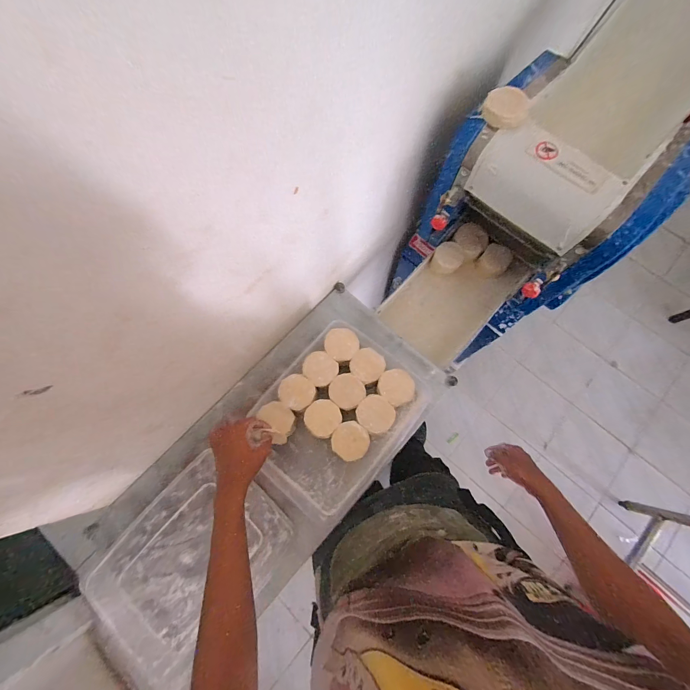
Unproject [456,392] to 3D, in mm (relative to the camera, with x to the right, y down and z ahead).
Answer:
(544, 232, 1509)

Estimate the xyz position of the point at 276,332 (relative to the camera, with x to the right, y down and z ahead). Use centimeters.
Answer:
(-16.2, -2.9, 72.9)

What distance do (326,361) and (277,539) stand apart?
38.2 centimetres

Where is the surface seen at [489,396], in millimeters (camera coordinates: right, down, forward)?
(689, 247, 1467)

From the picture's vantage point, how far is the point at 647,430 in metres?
1.565

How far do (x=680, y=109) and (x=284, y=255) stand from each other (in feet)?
2.488

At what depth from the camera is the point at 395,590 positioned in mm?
339

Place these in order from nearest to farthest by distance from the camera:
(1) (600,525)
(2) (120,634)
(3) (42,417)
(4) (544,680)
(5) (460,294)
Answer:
(4) (544,680) < (3) (42,417) < (2) (120,634) < (5) (460,294) < (1) (600,525)

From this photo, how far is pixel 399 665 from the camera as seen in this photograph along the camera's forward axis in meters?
0.238

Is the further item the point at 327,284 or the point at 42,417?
the point at 327,284

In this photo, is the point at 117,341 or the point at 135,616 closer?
the point at 117,341

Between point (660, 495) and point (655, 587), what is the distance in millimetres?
408

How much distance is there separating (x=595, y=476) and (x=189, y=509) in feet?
5.513

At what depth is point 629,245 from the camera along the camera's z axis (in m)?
0.536

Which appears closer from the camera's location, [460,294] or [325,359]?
[325,359]

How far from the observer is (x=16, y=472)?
38.2cm

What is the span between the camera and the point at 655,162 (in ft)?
1.761

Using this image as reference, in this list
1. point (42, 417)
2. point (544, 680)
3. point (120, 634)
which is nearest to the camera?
point (544, 680)

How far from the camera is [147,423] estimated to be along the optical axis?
1.820 ft

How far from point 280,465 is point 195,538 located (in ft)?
0.710

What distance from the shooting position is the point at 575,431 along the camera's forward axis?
1.444 metres

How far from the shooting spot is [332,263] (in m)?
0.718

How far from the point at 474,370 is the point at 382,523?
1.113m
